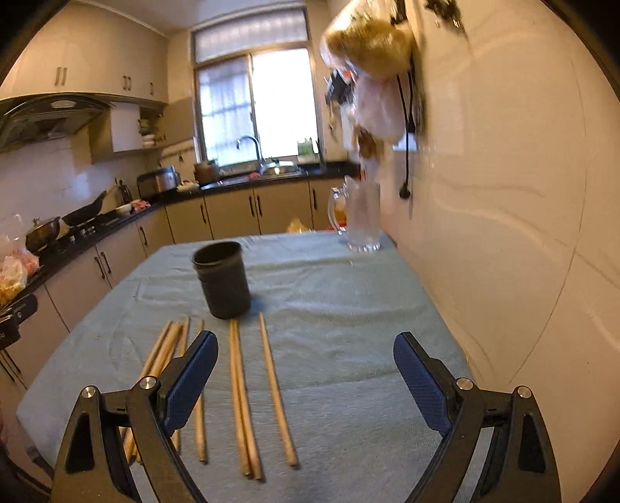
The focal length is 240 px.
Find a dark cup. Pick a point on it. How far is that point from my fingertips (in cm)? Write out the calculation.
Where the fingertips would meet: pixel (307, 332), depth: about 12.9 cm
Dark cup: pixel (223, 279), depth: about 32.4 cm
Forward = object depth - fingertip depth = 32.4 - 12.9 = 19.5 cm
Right of the fingertips: about -11.7 cm
Down from the fingertips: about -1.9 cm
Total distance = sqrt(forward^2 + right^2 + down^2) = sqrt(19.5^2 + (-11.7)^2 + (-1.9)^2) = 22.8 cm
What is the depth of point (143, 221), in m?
1.287
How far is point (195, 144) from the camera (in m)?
1.807
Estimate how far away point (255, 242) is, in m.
0.634
